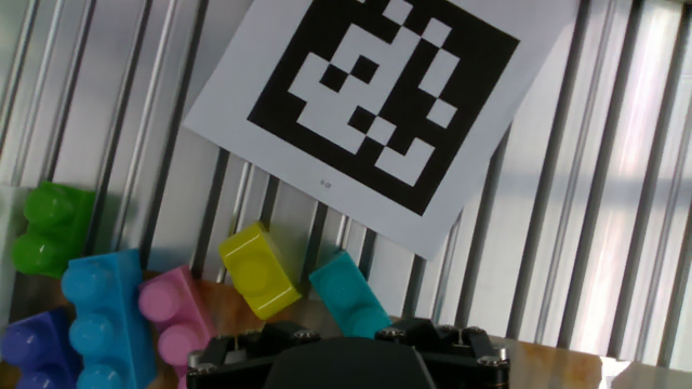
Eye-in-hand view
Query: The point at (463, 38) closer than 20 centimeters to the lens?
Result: nope
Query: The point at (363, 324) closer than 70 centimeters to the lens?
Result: yep
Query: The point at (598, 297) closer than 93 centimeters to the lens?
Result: yep
